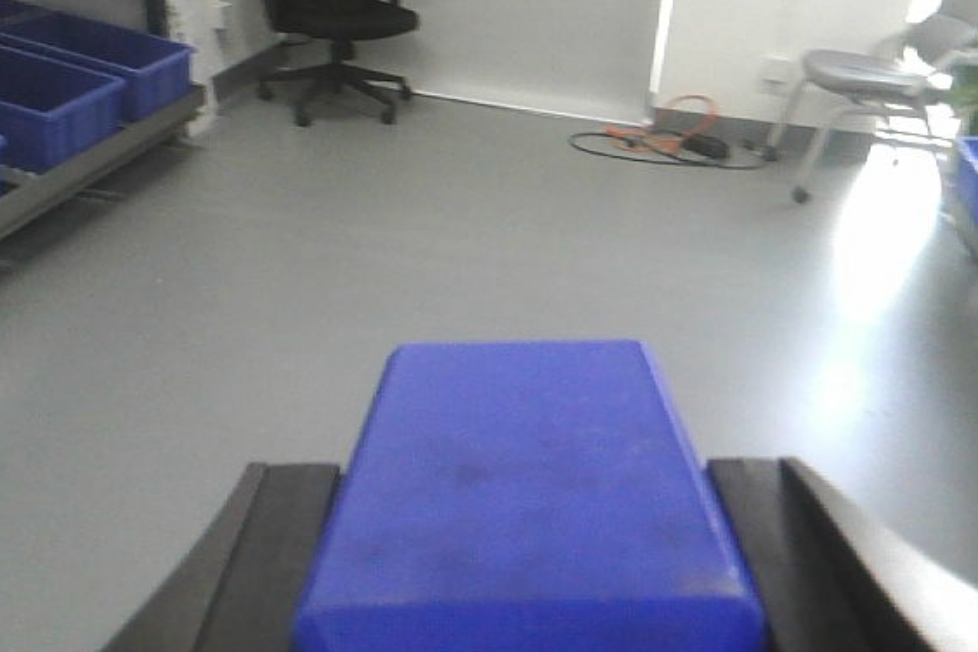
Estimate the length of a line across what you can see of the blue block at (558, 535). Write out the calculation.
True size ≈ 4.2 cm
Edge pixels: (325, 535), (732, 535)
Size in the image = 732 - 325 = 407 px
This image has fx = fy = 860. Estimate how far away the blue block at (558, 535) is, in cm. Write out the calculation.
Depth = focal length * true size / size in the image = 860 * 4.2 / 407 = 8.9 cm
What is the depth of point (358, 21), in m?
3.18
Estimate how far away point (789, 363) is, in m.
2.01
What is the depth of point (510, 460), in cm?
9.8
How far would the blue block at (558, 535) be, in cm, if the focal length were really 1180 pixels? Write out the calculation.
Depth = focal length * true size / size in the image = 1180 * 4.2 / 407 = 12.2 cm
